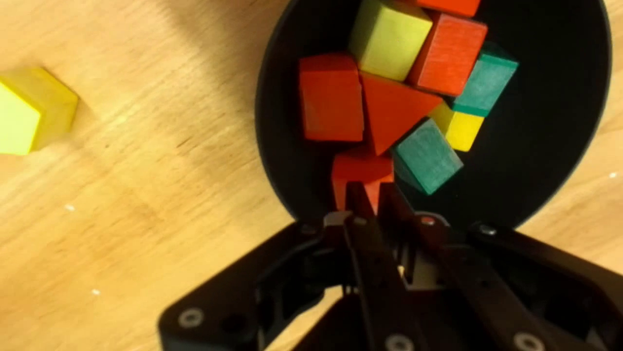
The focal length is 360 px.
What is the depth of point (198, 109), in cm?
22.5
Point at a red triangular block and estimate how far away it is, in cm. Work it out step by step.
Position in the image: (399, 104)
Opposite edges: (365, 74), (410, 129)
Span in the image = √((410 − 365)² + (129 − 74)²) = 71 px
Physical span ≈ 3.7 cm
Depth = focal length × physical span / span in the image = 360 × 3.7 / 71 = 18.8 cm
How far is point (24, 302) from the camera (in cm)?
27.2
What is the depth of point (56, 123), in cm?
20.1
